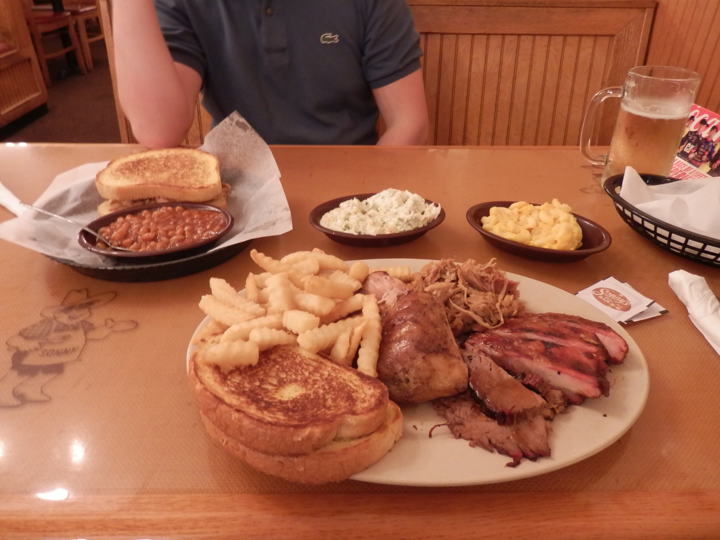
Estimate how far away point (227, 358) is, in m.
0.355
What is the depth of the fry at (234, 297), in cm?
44.4
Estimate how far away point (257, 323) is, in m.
0.401
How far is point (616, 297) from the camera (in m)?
0.499
